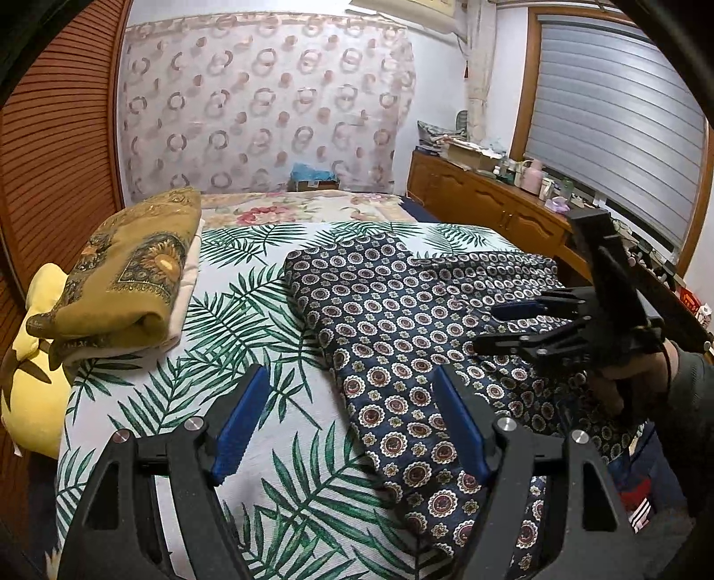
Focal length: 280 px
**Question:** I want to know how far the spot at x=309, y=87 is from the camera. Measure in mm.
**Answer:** 1528 mm or so.

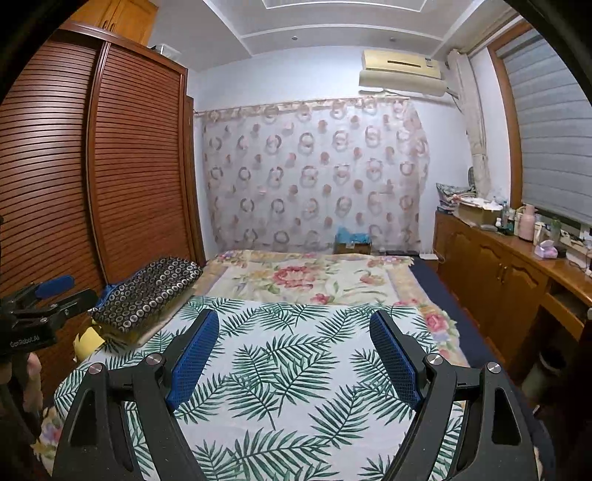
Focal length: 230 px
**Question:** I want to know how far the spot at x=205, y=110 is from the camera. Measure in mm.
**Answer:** 2052 mm or so.

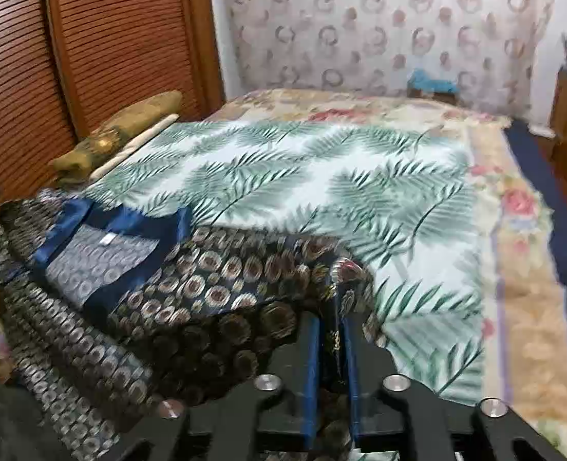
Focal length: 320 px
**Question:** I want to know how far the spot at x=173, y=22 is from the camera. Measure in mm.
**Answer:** 1171 mm or so.

